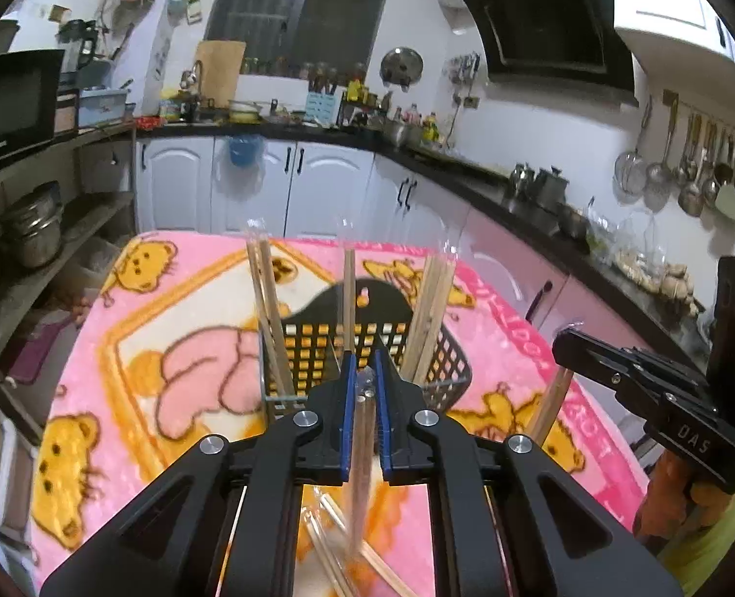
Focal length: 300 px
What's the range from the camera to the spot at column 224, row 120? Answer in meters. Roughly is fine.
Approximately 1.29 meters

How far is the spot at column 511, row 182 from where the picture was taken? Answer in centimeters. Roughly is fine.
Approximately 106 centimeters

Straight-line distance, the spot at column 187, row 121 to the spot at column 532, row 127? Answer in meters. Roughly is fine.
Approximately 1.70 meters

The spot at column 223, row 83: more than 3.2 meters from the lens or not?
No

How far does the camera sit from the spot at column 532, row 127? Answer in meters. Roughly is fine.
Approximately 1.11 meters

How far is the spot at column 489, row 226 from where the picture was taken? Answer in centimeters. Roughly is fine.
Approximately 76 centimeters

